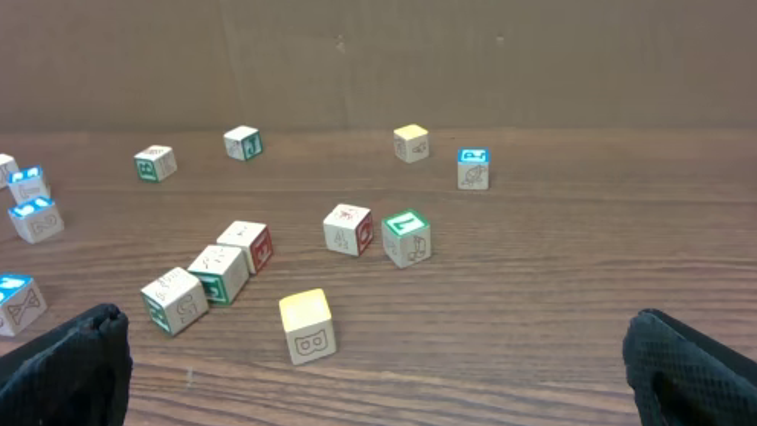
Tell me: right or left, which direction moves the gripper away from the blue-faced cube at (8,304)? right
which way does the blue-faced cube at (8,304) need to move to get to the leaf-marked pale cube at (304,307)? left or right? right
